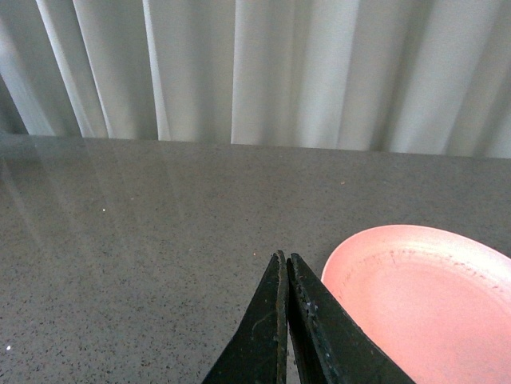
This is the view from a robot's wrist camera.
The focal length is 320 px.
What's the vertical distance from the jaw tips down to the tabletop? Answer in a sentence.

The tips are 197 millimetres up.

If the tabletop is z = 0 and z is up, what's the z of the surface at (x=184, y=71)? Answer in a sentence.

It's 151 millimetres up.

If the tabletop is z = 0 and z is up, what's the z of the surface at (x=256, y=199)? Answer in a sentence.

It's 0 millimetres up.

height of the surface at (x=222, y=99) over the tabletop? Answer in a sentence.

Its height is 95 millimetres.

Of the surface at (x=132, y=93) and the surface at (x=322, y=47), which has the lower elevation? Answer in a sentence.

It's the surface at (x=132, y=93).

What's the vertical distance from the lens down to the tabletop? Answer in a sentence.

The camera is at 270 millimetres.

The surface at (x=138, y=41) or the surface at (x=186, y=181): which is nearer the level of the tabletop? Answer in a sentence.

The surface at (x=186, y=181) is lower.

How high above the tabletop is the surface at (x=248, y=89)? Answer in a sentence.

It's 122 millimetres up.

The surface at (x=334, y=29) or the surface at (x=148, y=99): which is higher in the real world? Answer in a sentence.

The surface at (x=334, y=29) is higher.

